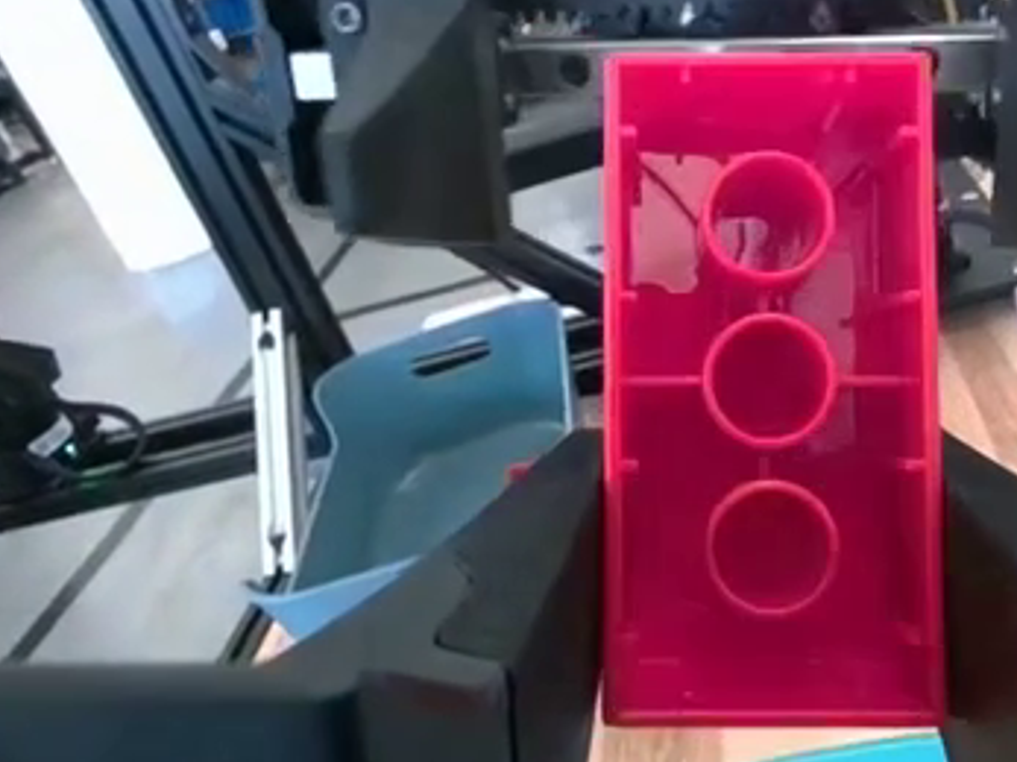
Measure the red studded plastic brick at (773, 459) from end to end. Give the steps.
Actual size ≈ 6.6 cm
Edges: (773, 57), (773, 725)
Apparent size = 725 - 57 = 668 px
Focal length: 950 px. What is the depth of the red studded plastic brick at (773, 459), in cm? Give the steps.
Distance from the camera = focal length * actual size / apparent size = 950 * 6.6 / 668 = 9.4 cm
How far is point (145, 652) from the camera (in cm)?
190.7
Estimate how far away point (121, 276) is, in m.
4.202
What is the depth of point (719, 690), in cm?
9.2
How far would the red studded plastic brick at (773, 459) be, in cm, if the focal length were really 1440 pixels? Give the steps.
Distance from the camera = focal length * actual size / apparent size = 1440 * 6.6 / 668 = 14.2 cm
